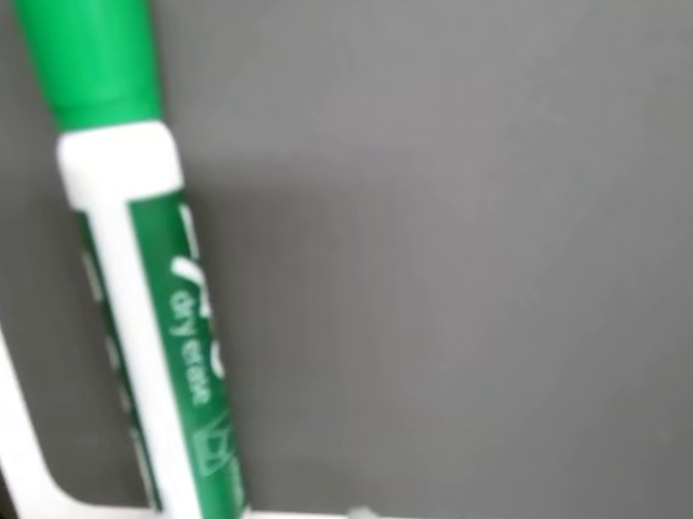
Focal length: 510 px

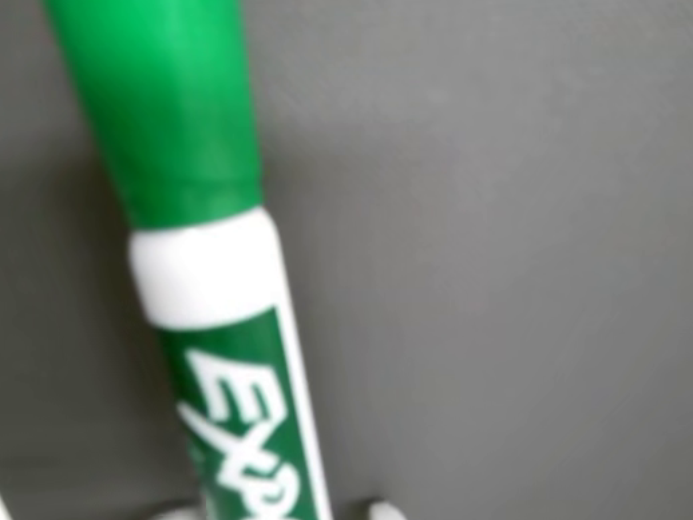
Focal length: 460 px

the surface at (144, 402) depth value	2.9 inches
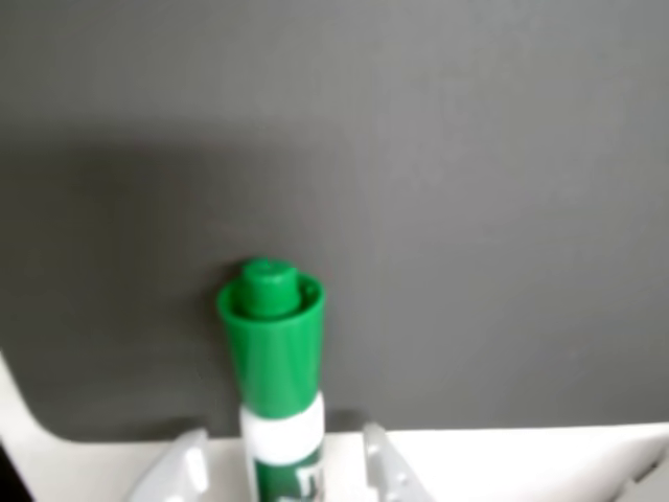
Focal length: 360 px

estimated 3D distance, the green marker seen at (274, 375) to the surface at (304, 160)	1.5 inches
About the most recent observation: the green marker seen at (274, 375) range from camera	2.5 inches
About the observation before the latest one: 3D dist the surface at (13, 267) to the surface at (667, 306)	3.6 inches
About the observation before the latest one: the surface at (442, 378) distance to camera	2.7 inches
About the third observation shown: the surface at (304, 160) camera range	2.4 inches
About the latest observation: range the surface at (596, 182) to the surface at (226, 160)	2.6 inches
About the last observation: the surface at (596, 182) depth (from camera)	2.5 inches
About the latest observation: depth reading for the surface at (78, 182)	2.5 inches
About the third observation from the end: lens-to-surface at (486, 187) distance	3.1 inches
